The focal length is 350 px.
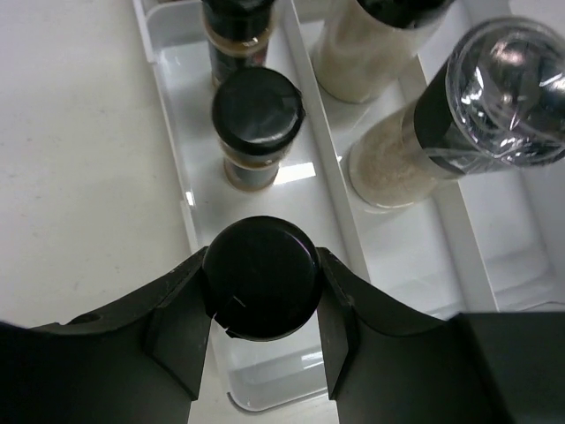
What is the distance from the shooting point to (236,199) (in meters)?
0.252

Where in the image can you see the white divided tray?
[173,132]

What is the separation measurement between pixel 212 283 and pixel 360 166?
161 millimetres

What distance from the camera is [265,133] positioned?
14.8 centimetres

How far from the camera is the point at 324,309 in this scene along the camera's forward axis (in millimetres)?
116

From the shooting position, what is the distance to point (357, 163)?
0.800 feet

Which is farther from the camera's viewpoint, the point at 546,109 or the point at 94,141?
the point at 94,141

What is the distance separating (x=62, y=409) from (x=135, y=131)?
0.770 ft

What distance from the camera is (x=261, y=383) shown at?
0.778 feet

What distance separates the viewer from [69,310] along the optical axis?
23.3 cm

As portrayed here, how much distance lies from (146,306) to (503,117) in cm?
14.2

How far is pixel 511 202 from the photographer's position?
10.81 inches

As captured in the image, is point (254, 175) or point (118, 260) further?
point (118, 260)

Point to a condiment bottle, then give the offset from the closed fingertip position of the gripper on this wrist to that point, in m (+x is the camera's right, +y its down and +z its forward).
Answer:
[260,276], offset (0.000, 0.003, -0.037)

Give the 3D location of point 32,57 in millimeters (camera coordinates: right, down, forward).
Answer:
(-179, -117, 250)

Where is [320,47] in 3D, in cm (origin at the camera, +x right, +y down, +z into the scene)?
(3.2, -12.1, 24.4)

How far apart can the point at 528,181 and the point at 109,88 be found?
0.333 metres

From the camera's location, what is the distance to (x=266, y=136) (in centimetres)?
14.8

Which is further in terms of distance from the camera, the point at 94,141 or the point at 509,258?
the point at 509,258
